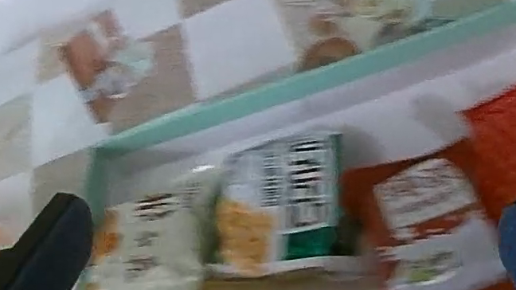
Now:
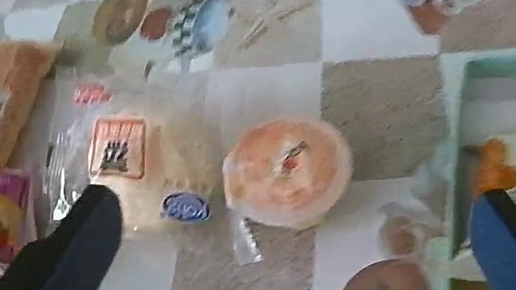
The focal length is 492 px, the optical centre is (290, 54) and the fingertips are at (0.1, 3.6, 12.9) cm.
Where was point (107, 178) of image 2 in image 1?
out of view
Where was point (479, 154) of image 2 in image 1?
[100, 226]
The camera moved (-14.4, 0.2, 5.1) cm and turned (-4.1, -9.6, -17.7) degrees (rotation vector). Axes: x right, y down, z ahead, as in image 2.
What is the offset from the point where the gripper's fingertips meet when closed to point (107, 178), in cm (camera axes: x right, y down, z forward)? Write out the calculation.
Match in image 1: out of view, so can't triangulate
Estimated depth ≈ 18.3 cm
Right of the camera ≈ -7.3 cm
Down from the camera ≈ 5.0 cm
Offset = (right, down, depth) - fingertips = (-7.3, 5.0, 18.3) - (0.1, 3.6, 12.9) = (-7.4, 1.4, 5.4) cm
Is that point where the fingertips would close? no
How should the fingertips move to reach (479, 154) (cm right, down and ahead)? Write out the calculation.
Match in image 1: (100, 226)
Lens distortion: too large to triangulate
Estimated depth ≈ 17.6 cm
Right of the camera ≈ 7.2 cm
Down from the camera ≈ 3.8 cm
Offset = (right, down, depth) - fingertips = (7.2, 3.8, 17.6) - (0.1, 3.6, 12.9) = (7.1, 0.2, 4.7) cm
Is that point where the fingertips would close? no
